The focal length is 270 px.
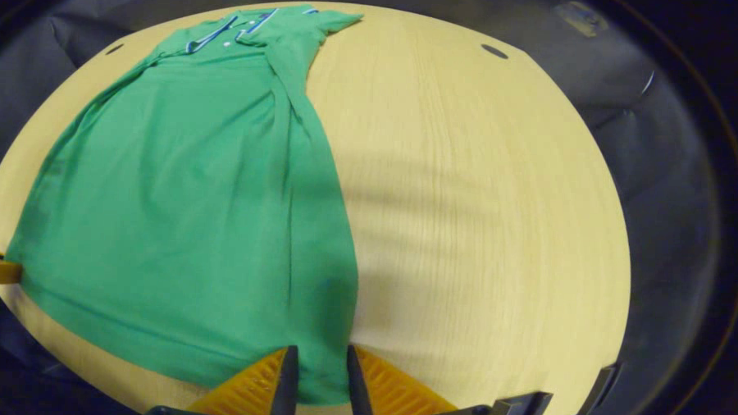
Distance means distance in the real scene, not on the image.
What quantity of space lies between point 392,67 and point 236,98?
0.165m

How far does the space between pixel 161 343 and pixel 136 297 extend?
0.122 ft

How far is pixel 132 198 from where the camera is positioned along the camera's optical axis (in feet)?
0.427

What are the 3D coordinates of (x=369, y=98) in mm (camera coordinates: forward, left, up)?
(214, -5, 108)

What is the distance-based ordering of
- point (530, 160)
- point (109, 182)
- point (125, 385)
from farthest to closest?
1. point (530, 160)
2. point (109, 182)
3. point (125, 385)

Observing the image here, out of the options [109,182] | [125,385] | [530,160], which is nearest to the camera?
[125,385]

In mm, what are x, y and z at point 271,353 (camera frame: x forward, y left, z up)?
(111, 49, -87)

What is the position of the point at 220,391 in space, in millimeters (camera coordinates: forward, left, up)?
(69, 58, -86)

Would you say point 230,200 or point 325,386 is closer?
point 325,386

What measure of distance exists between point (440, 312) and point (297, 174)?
131mm

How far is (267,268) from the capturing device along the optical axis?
13.3 cm

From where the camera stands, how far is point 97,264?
0.338ft

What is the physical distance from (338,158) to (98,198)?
19.4 cm

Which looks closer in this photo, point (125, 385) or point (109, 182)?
point (125, 385)

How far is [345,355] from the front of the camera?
0.401ft

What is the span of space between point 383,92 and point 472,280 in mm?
190

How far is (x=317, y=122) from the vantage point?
0.586ft

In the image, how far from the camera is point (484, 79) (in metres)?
0.281

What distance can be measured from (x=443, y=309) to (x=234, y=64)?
0.312 meters

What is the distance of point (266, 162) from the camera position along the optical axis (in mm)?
162

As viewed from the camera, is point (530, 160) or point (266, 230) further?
point (530, 160)

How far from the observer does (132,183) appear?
5.30 inches

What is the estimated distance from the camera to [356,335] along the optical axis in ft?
0.423
